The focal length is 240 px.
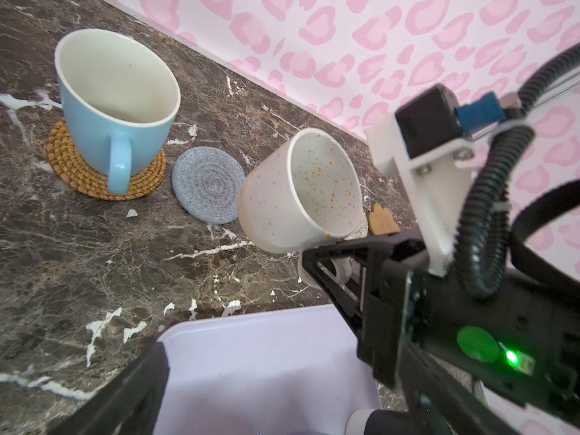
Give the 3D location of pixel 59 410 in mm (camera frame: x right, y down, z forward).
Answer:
(-175, 137, 178)

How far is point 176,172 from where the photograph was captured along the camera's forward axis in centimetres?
29.6

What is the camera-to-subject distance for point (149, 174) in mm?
276

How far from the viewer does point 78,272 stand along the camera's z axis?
21.2cm

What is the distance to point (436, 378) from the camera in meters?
0.075

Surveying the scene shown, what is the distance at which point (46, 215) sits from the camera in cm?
21.2

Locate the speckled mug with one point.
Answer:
[296, 196]

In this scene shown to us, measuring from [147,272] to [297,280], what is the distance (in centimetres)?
19.7

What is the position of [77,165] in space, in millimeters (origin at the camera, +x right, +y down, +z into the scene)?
(-213, -49, 235)

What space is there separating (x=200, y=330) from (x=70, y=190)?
0.182 meters

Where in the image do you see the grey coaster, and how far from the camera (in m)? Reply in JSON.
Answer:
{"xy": [206, 189], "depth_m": 0.313}

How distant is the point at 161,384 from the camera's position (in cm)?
8.8

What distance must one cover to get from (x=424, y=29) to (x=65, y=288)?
2.095ft

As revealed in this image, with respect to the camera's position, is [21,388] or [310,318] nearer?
[21,388]

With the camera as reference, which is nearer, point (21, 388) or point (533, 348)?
point (533, 348)

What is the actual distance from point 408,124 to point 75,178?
0.954 feet

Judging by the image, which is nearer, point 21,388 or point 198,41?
point 21,388

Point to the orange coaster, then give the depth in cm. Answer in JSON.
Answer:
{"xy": [70, 166], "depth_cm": 23.1}

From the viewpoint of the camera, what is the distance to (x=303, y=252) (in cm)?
21.6

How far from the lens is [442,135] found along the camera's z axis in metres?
0.130
